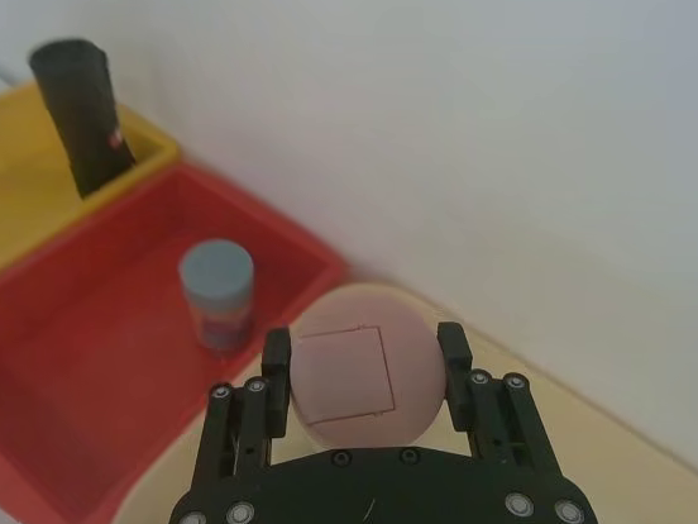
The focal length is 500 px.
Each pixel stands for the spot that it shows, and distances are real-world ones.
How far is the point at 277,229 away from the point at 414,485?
0.30m

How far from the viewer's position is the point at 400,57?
0.886 ft

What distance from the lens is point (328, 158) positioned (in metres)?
0.35

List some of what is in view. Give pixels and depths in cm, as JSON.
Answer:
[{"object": "roll", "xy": [81, 125], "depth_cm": 36.1}]

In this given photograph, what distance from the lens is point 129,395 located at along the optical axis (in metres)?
0.35

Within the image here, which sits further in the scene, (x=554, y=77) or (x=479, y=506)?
(x=554, y=77)

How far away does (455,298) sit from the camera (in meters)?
0.35

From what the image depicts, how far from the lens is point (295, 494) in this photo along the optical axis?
10.8 centimetres

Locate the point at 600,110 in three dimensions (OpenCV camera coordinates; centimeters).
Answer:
(11.3, -6.8, 22.2)

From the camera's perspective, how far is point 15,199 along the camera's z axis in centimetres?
45.4

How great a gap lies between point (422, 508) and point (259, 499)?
35 millimetres

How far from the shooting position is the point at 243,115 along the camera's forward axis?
1.214 ft

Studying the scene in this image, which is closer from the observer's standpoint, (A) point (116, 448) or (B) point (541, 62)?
(B) point (541, 62)

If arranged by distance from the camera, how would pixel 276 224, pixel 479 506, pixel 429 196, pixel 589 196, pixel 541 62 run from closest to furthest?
pixel 479 506
pixel 541 62
pixel 589 196
pixel 429 196
pixel 276 224

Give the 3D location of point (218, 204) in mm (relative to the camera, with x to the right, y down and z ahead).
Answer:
(-108, -48, 409)

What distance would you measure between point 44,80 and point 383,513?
0.36m

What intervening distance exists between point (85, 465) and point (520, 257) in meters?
0.31

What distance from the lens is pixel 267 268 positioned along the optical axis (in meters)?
0.42
